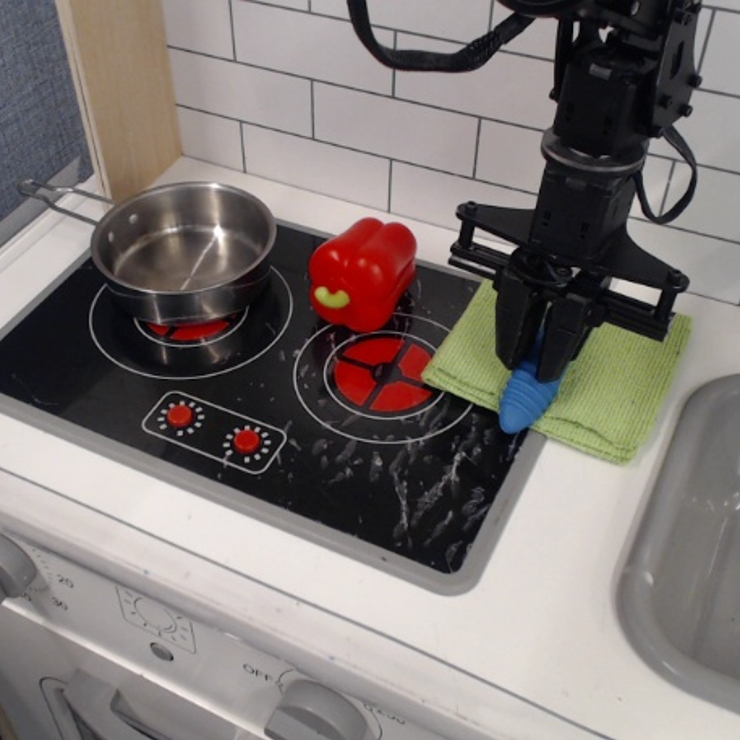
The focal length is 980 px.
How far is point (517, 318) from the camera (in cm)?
43.7
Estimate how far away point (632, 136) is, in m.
0.379
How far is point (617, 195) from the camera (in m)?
0.399
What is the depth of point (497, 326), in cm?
44.6
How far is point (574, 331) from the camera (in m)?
0.424
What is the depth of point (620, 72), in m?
0.362
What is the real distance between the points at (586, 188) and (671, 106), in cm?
4.2
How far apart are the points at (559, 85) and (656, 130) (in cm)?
4.2
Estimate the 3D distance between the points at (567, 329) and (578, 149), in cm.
8.0
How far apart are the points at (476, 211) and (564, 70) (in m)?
0.074
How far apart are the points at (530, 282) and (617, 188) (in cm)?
5.5
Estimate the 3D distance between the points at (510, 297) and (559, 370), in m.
0.040
